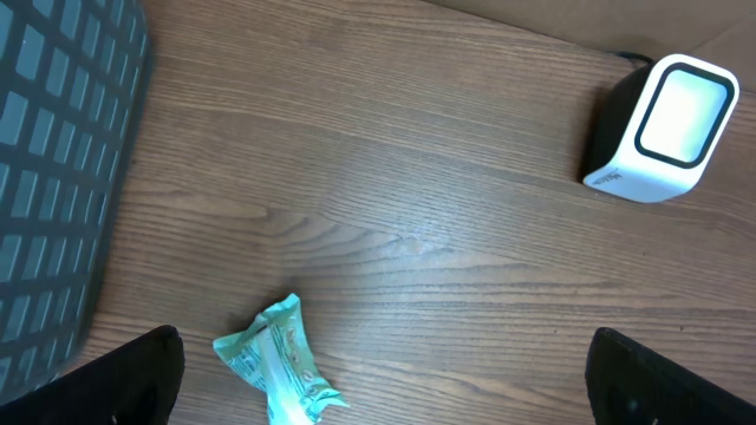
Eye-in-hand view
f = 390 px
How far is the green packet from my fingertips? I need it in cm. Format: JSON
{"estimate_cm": 24.9}
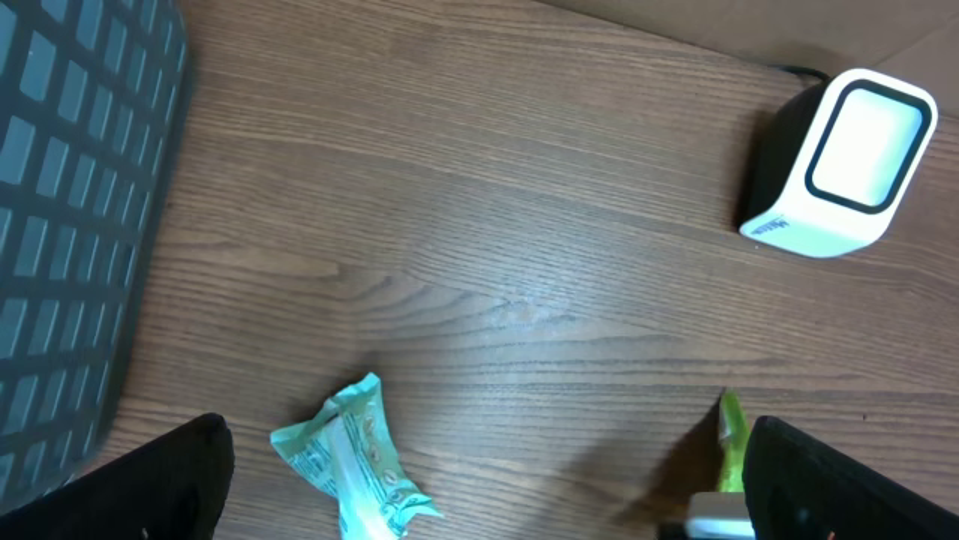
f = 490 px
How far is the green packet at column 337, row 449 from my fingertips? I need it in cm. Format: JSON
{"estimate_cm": 24.9}
